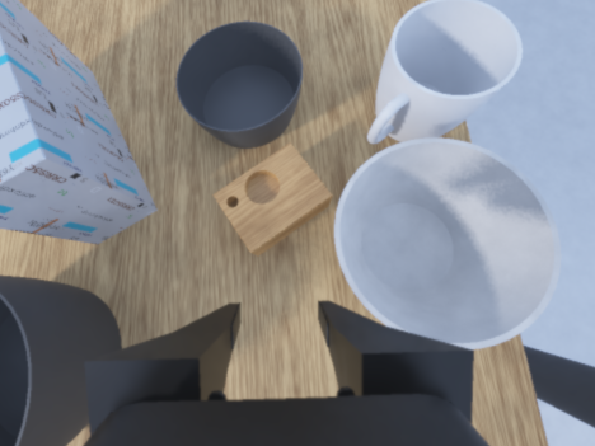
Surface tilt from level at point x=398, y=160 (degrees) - 71 deg
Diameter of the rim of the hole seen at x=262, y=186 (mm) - 34mm
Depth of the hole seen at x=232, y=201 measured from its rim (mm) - 13mm
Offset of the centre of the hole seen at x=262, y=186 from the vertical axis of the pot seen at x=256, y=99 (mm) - 117mm
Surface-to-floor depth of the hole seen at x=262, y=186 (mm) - 11mm
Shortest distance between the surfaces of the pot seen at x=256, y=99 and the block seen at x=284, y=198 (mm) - 23mm
